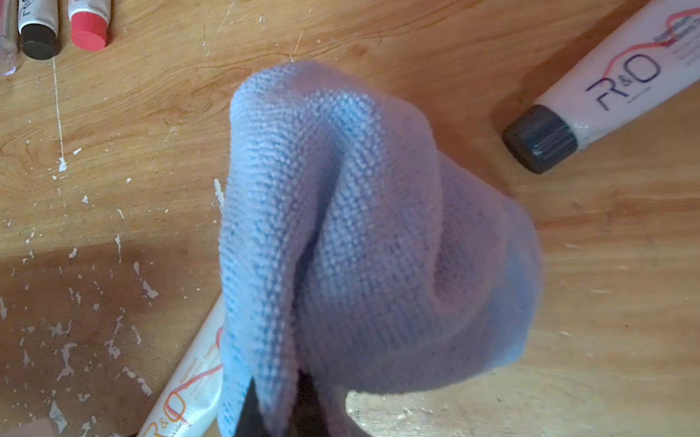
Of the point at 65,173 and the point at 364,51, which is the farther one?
the point at 65,173

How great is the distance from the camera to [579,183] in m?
0.219

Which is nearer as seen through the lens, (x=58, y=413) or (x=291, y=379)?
(x=291, y=379)

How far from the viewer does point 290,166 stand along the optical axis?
8.1 centimetres

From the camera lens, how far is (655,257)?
21.3 centimetres

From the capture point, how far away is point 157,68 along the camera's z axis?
0.285 meters

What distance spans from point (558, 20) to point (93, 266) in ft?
1.187

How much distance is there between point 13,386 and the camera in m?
0.316

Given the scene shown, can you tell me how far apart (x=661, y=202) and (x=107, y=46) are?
39.5cm

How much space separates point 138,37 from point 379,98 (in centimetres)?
29.8

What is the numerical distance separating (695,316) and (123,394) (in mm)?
345

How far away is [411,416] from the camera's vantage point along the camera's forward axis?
238mm

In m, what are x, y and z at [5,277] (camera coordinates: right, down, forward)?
(-0.325, 0.054, 0.322)

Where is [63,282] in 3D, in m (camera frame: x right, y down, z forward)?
(-0.248, 0.053, 0.304)

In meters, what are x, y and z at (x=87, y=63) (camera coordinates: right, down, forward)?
(-0.241, -0.131, 0.304)

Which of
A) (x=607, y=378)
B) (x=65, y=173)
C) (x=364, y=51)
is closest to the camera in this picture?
(x=607, y=378)

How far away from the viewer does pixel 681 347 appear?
211 mm

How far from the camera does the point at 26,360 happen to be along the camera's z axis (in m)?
0.313

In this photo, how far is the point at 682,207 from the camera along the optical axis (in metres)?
0.210

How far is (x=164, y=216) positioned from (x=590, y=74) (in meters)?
0.275

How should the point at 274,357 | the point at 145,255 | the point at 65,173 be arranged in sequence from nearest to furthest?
the point at 274,357
the point at 145,255
the point at 65,173

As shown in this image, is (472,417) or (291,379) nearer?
(291,379)

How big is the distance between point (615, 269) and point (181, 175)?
267mm
